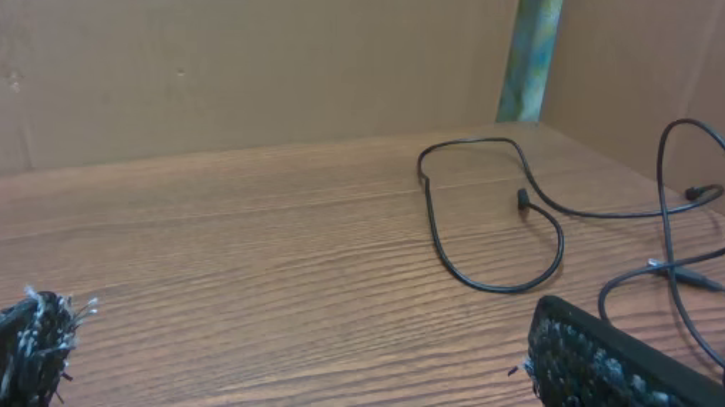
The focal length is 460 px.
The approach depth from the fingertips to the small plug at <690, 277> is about 235 millimetres.
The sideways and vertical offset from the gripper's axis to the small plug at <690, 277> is 320 millimetres to the right and 188 millimetres down.
